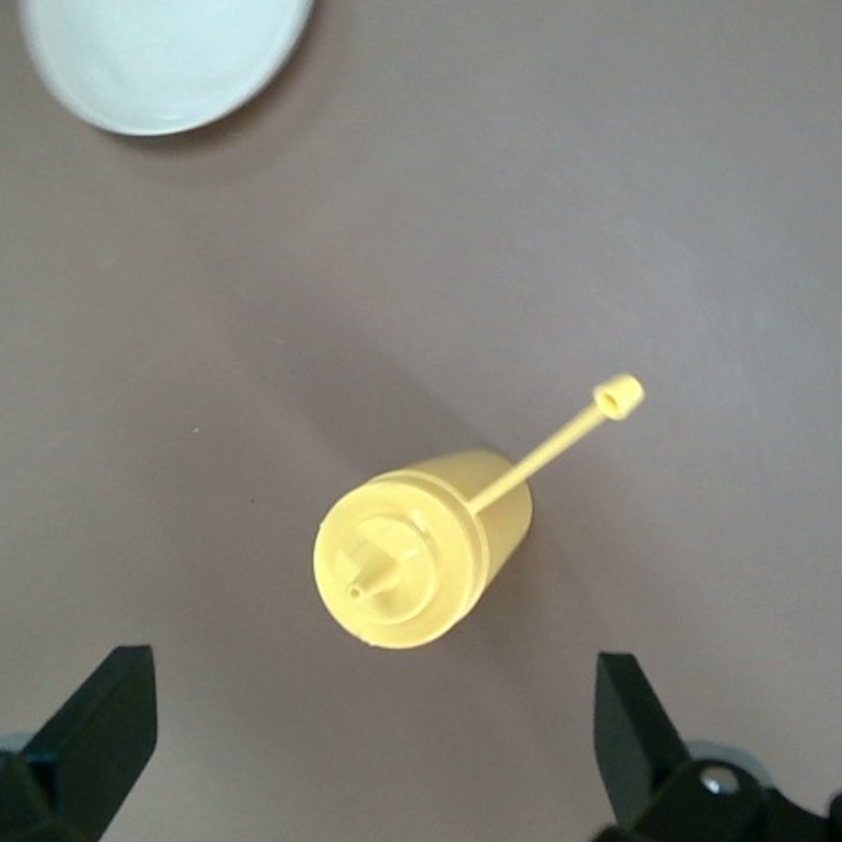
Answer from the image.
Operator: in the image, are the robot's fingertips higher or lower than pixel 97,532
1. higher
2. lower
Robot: 2
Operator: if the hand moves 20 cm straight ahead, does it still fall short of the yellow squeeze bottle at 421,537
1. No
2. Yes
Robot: 1
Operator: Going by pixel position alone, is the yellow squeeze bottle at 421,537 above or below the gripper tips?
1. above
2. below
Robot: 1
